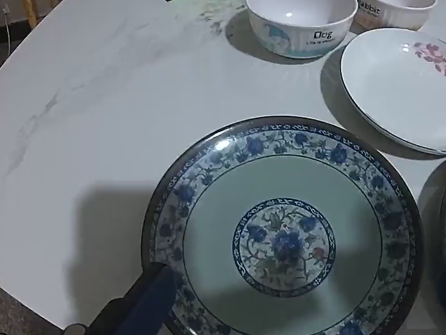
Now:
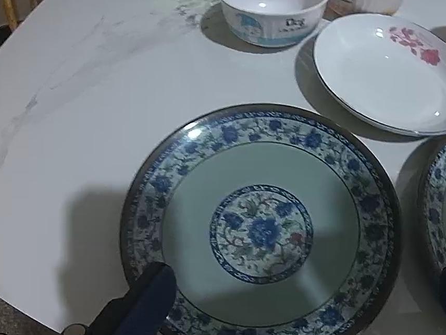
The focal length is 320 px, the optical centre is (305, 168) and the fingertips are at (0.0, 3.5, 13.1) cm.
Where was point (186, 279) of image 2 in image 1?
[207, 289]
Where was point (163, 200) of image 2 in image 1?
[187, 209]
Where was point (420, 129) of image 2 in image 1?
[444, 148]
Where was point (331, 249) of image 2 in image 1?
[353, 265]
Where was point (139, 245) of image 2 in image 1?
[161, 253]
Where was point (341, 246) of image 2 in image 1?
[363, 262]
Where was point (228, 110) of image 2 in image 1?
[254, 122]
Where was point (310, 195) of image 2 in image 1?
[333, 210]
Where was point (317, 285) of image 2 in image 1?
[337, 300]
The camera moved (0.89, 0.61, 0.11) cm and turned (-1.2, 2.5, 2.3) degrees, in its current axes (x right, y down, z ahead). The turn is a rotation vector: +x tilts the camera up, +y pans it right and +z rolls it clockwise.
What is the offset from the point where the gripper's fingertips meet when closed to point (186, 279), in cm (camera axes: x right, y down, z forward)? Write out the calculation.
In image 1: (207, 289)
Lens distortion: too large to triangulate
Estimated depth ≈ 19.8 cm
Right of the camera ≈ -8.1 cm
Down from the camera ≈ 7.5 cm
From the fingertips = (right, down, depth) - fingertips = (-8.1, 7.5, 19.8) - (0.0, 3.5, 13.1) = (-8.1, 4.0, 6.7) cm
If I closed now, would that point be between the fingertips? no
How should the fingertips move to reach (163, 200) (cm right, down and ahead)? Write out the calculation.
In image 1: (187, 209)
Lens distortion: too large to triangulate
Estimated depth ≈ 22.2 cm
Right of the camera ≈ -10.6 cm
Down from the camera ≈ 2.4 cm
From the fingertips = (right, down, depth) - fingertips = (-10.6, 2.4, 22.2) - (0.0, 3.5, 13.1) = (-10.6, -1.1, 9.1) cm
If I closed now, would that point be between the fingertips? no
